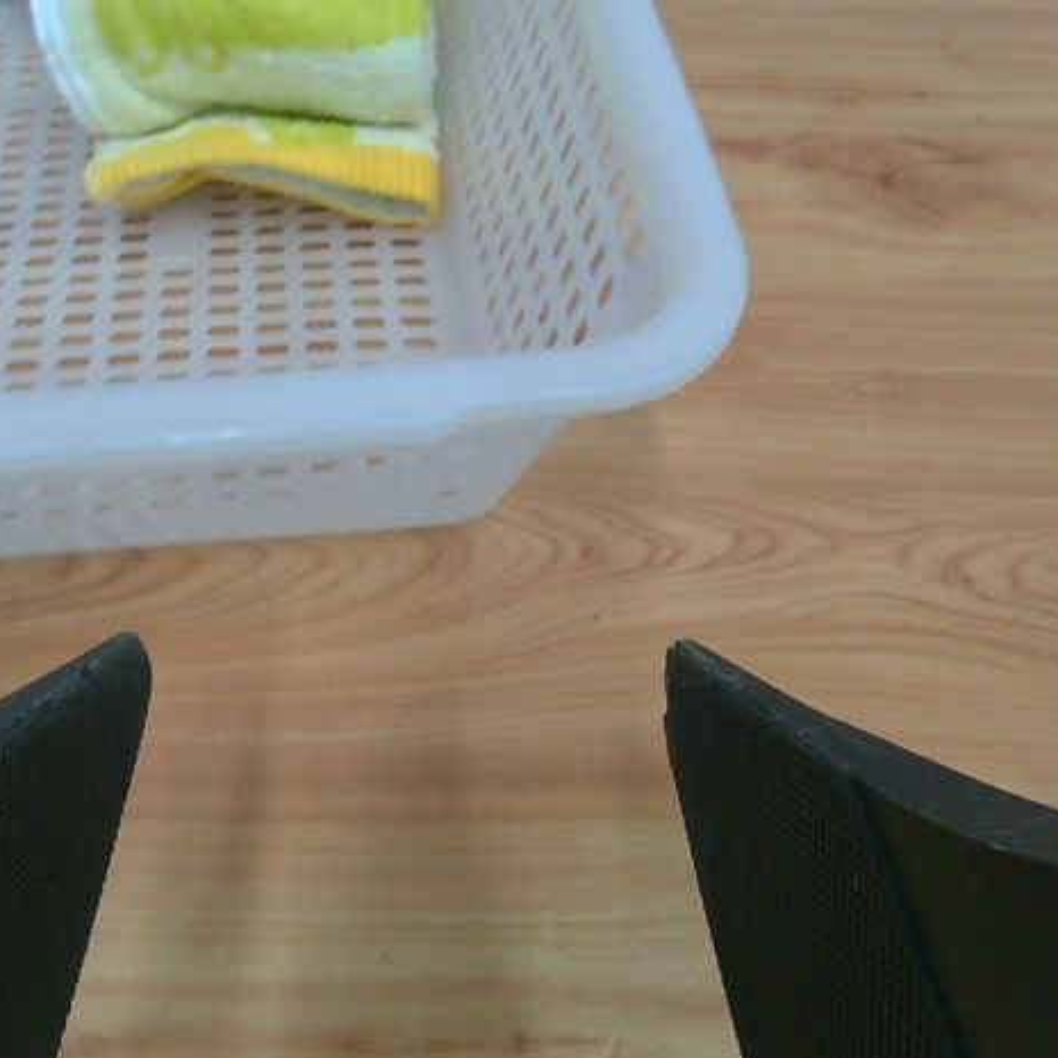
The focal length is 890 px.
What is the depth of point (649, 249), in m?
0.183
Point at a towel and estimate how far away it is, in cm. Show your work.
Pixel: (290, 96)
Edge pixels: (73, 111), (433, 111)
Size in the image = 433 - 73 = 360 px
Real size ~ 12.1 cm
Depth = focal length * real size / size in the image = 890 * 12.1 / 360 = 29.9 cm
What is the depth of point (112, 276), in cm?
30.0
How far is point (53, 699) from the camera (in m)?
0.116
